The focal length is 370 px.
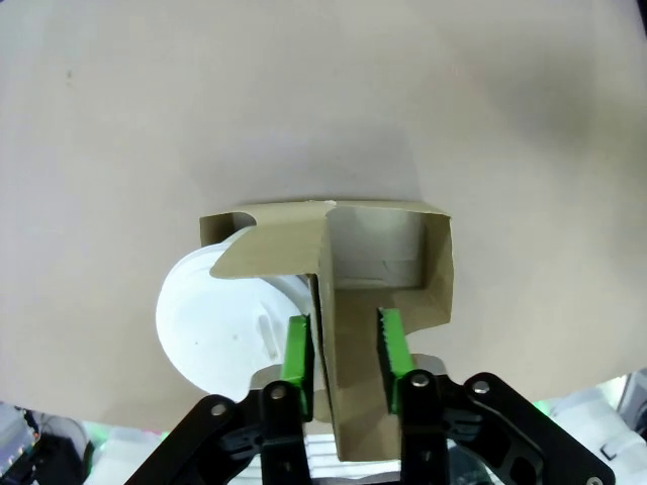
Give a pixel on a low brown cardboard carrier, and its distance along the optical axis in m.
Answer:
[435, 273], 0.319 m

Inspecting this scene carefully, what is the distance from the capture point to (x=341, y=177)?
13.07 inches

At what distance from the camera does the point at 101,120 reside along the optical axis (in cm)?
32.2

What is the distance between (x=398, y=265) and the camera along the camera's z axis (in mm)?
343

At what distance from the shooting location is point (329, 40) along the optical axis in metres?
0.31

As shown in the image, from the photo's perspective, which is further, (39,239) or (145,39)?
(39,239)

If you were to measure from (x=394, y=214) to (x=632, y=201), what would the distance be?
31.1 centimetres

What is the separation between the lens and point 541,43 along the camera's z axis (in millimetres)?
300

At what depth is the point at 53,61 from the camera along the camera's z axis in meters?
0.31

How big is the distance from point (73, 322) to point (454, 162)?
0.46 m

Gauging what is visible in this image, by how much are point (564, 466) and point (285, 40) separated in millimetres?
362

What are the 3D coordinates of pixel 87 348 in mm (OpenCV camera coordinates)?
(-286, 122, 369)

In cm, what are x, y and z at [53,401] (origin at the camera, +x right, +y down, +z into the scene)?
(-38.6, 22.0, 38.7)

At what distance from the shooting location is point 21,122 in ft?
1.05

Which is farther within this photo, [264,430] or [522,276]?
[522,276]

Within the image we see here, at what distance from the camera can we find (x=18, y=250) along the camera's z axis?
0.35m

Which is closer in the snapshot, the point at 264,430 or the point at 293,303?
the point at 264,430

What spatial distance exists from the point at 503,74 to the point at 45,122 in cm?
50.6
